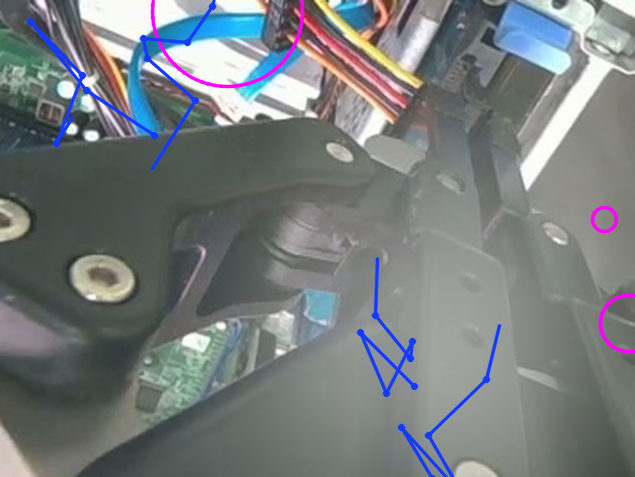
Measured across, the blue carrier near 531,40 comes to 0.4 inches.
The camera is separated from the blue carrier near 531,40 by 6.0 inches.
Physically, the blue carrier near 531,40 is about 0.7 inches in length.
